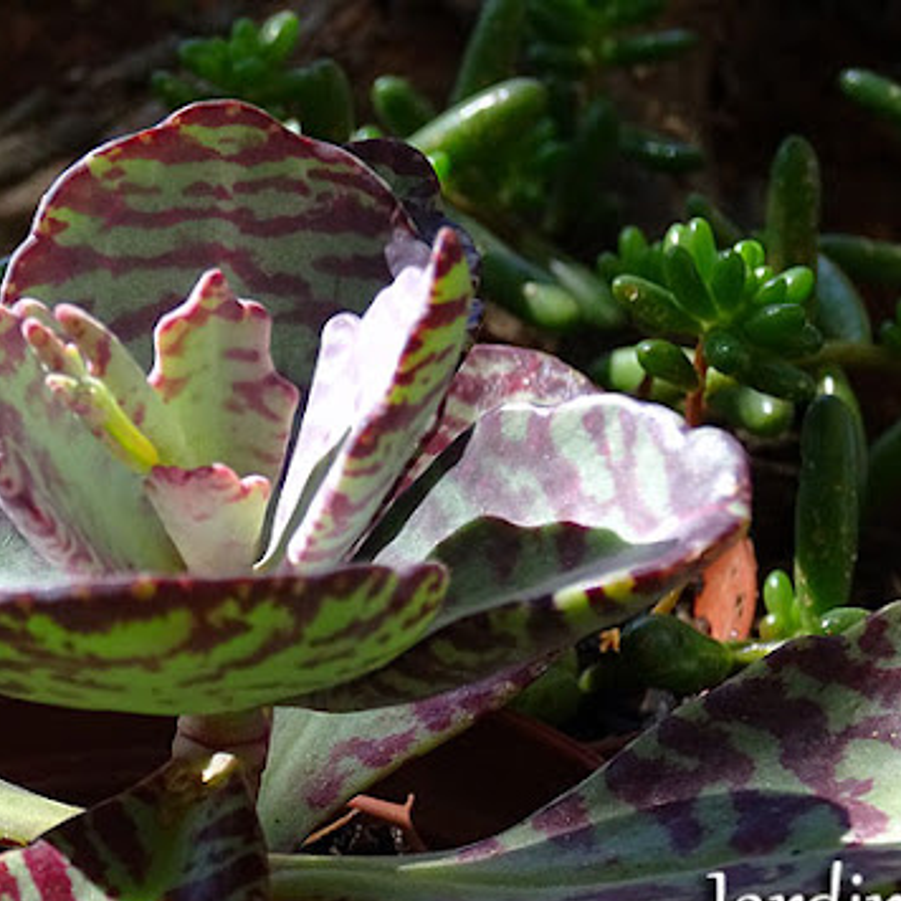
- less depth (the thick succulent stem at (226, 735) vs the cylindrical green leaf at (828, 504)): the thick succulent stem
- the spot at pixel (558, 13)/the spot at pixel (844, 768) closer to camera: the spot at pixel (844, 768)
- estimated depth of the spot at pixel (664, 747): 12.8 in
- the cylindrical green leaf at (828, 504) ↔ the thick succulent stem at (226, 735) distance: 4.0 in
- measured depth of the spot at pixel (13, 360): 11.8 in
